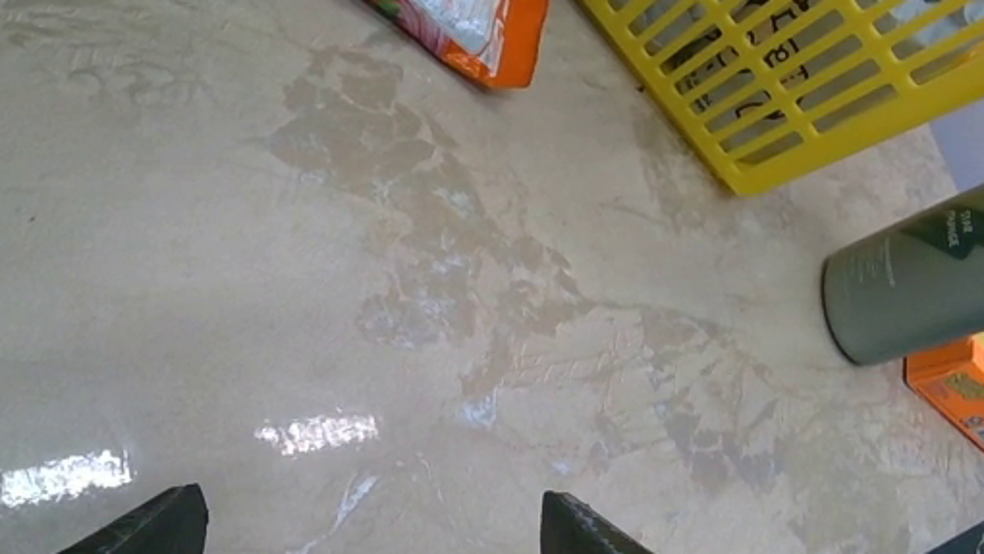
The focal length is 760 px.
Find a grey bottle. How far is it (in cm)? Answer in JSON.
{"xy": [925, 282], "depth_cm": 41.9}
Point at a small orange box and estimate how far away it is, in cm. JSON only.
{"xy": [967, 377], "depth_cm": 47.2}
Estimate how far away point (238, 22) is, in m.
0.319
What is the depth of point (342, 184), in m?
0.320
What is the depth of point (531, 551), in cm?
31.2
